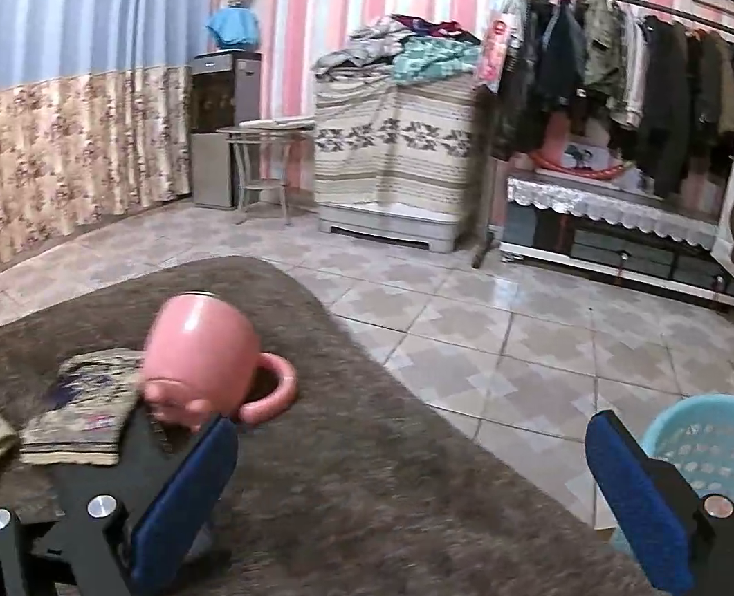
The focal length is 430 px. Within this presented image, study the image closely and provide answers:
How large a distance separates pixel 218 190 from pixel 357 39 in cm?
132.8

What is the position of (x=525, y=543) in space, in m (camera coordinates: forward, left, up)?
(0.182, -0.078, -0.127)

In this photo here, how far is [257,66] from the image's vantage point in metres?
2.408

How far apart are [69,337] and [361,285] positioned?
1.359 m

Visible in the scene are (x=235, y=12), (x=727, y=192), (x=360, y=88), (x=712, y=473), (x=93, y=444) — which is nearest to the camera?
(x=93, y=444)

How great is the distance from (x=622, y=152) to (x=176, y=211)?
2.638 metres

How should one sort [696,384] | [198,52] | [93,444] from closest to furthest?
[93,444]
[696,384]
[198,52]

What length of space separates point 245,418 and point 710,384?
4.785 ft

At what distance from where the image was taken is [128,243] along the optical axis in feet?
6.644

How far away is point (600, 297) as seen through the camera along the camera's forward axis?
1621mm

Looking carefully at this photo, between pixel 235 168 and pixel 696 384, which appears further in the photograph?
pixel 235 168

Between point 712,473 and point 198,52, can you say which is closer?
point 712,473

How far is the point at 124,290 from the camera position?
0.389 m

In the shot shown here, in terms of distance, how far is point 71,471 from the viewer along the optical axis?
0.192 meters

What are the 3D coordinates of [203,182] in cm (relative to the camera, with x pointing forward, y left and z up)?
(261.2, 109.3, 75.6)

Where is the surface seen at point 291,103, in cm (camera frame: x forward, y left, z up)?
(248.3, 49.7, 122.3)

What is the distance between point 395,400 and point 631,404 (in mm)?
1035

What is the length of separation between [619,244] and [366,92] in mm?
1340

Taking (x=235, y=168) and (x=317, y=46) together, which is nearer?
(x=317, y=46)

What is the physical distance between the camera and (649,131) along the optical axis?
1.318m

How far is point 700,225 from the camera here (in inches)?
56.95

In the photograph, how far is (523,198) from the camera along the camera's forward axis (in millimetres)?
1785

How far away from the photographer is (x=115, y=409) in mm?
228
